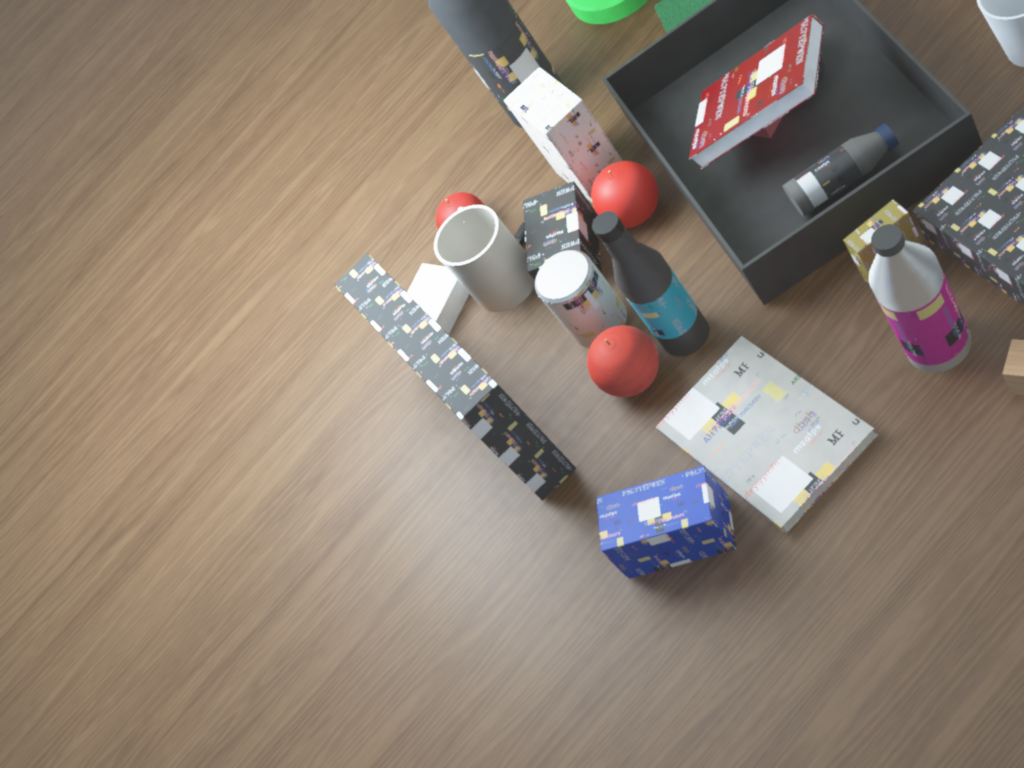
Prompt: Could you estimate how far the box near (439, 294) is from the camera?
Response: Roughly 1.98 m

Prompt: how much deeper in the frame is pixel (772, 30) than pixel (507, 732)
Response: Roughly 0.34 m

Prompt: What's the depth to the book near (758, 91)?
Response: Roughly 1.81 m

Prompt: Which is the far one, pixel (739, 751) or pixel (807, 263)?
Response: Pixel (807, 263)

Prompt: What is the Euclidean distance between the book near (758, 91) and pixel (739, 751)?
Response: Roughly 0.77 m

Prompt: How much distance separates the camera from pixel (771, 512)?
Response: Roughly 1.62 m

